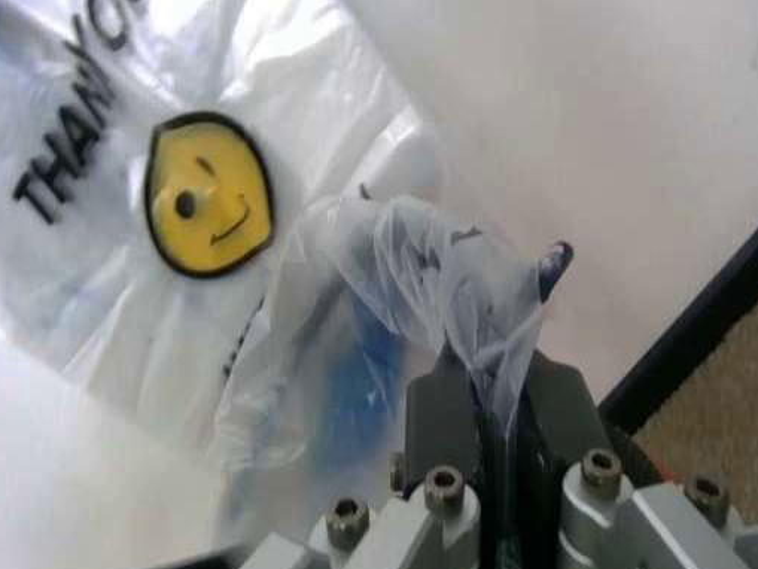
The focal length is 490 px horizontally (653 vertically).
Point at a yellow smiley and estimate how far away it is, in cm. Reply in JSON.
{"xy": [207, 200], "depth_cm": 33.3}
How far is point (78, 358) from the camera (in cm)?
34.5
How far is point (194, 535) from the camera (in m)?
0.464
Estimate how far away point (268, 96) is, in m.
0.265
